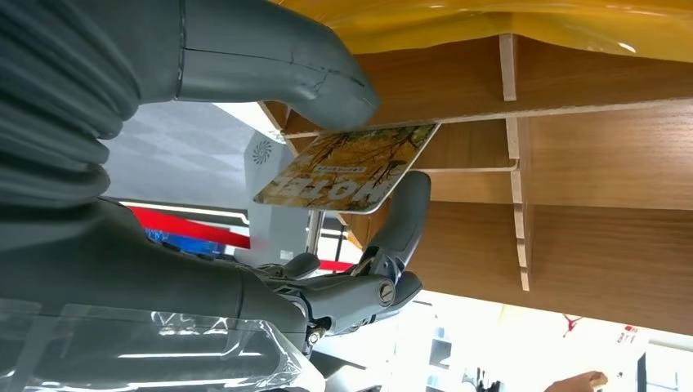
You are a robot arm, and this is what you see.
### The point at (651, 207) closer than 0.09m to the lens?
No

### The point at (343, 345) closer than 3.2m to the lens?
No

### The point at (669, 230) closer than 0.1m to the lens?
No

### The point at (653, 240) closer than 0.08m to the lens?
No

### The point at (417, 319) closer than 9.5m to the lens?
Yes

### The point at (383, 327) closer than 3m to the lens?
No

